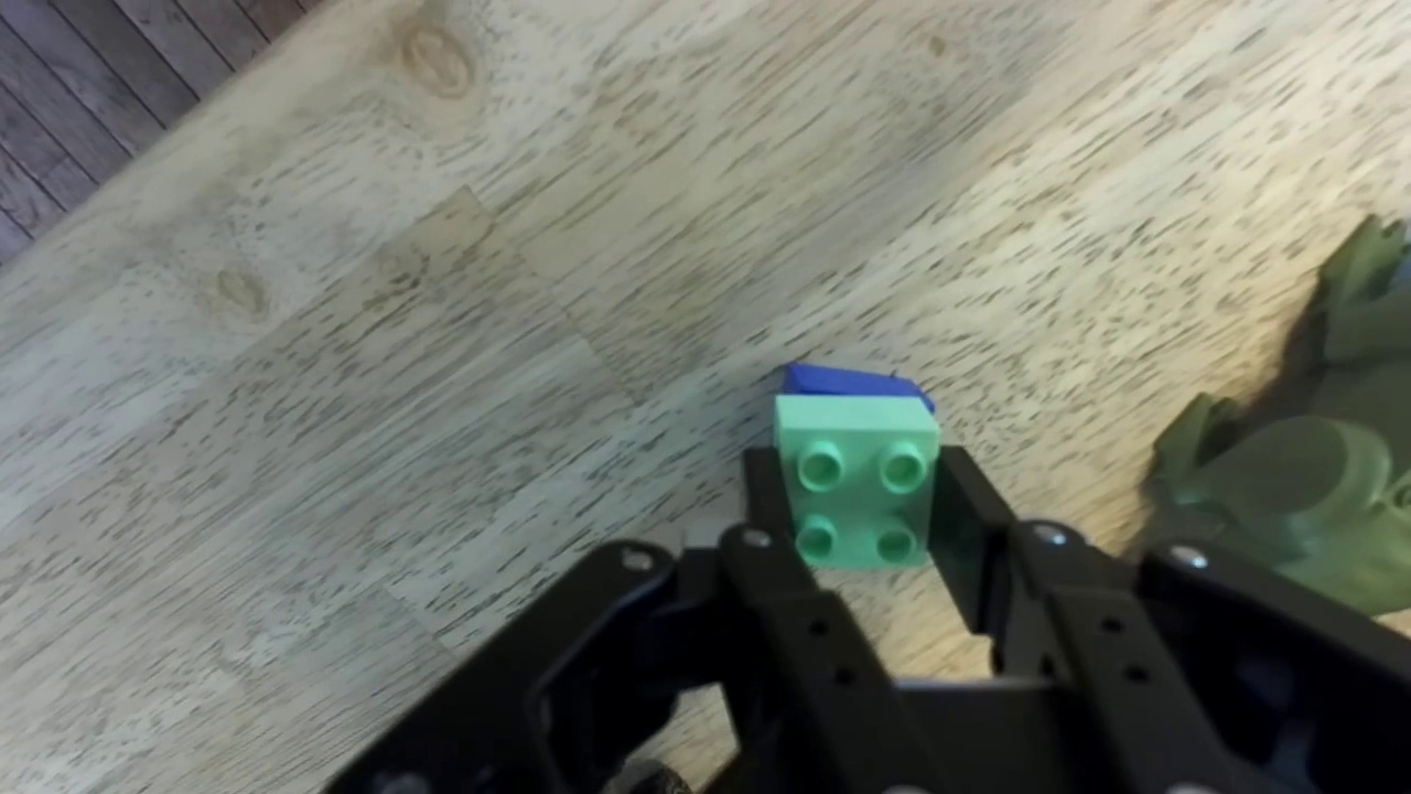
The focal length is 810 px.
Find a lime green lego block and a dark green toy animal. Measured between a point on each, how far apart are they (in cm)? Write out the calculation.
Lime green lego block: at (859, 502), depth ≈ 16.2 cm
Dark green toy animal: at (1302, 484), depth ≈ 17.0 cm
Offset in the image plane ≈ 9.5 cm
Depth offset = 17.0 - 16.2 = 0.8 cm
Total distance = √(offset in the image plane² + depth offset²) = √(9.5² + 0.8²) = 9.5 cm
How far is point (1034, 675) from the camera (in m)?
0.107
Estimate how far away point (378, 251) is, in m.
0.176
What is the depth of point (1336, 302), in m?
0.189
